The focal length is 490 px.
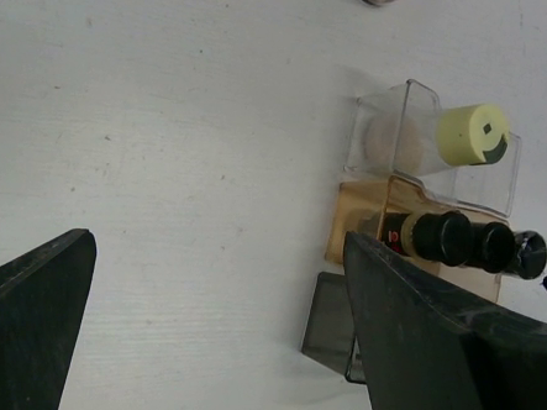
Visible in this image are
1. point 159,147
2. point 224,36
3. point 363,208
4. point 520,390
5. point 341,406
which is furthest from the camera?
point 341,406

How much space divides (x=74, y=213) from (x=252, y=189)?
0.463ft

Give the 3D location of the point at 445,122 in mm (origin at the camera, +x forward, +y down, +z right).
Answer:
(389, -65, 134)

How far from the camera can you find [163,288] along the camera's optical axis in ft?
1.17

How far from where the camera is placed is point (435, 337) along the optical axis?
8.5 cm

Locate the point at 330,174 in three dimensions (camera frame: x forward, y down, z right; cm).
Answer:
(43.9, -2.7, 5.0)

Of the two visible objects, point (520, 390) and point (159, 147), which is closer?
point (520, 390)

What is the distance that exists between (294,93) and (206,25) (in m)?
0.10

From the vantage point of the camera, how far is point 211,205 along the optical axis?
1.237 ft

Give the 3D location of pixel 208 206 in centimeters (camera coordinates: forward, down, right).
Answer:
(37.6, 0.1, -5.1)

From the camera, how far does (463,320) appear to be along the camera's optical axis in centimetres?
8.3

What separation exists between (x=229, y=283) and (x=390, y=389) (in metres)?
0.28

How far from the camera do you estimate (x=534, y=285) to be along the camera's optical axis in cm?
60.7

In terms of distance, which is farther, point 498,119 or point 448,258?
point 498,119

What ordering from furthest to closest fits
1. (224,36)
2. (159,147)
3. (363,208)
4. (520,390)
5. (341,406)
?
(341,406) > (363,208) > (224,36) > (159,147) > (520,390)

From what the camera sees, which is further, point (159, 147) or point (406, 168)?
point (406, 168)

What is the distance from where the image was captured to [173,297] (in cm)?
36.2

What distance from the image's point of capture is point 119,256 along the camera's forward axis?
0.34 m

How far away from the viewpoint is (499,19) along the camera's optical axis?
0.57 m

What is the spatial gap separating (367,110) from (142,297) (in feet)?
0.85

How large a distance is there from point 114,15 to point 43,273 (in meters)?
0.28

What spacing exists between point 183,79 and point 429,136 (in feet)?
0.66

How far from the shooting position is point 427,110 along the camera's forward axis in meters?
0.41
